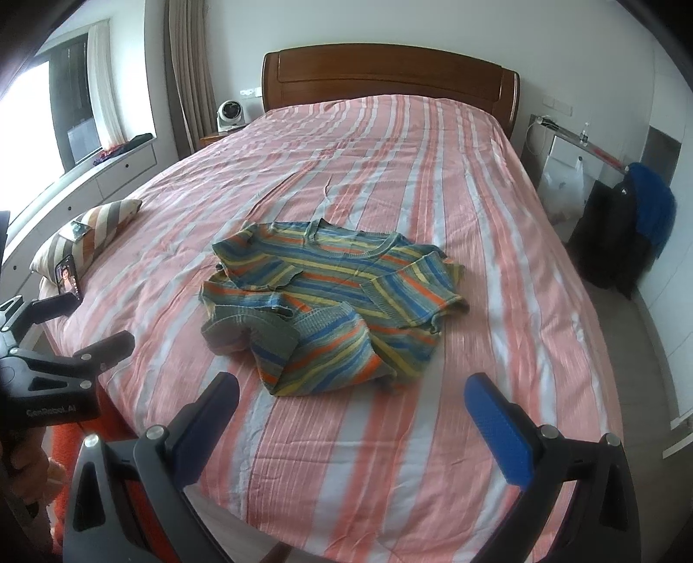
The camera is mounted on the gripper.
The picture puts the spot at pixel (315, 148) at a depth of 0.94 metres.
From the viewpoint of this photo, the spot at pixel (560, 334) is 0.35 metres away.
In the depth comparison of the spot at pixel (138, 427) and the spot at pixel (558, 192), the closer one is the spot at pixel (138, 427).
